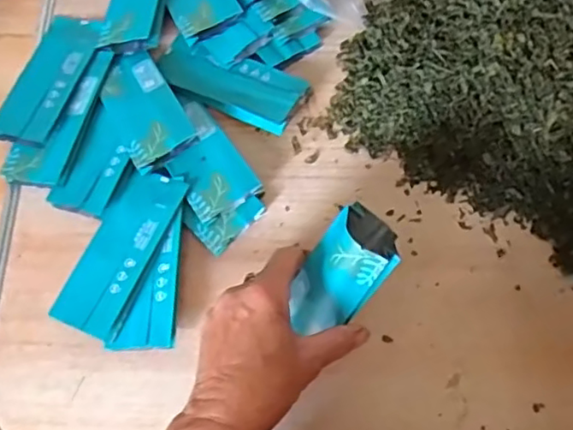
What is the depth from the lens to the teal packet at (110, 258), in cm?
46.8
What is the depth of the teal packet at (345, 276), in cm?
39.8
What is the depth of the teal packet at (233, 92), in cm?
51.6
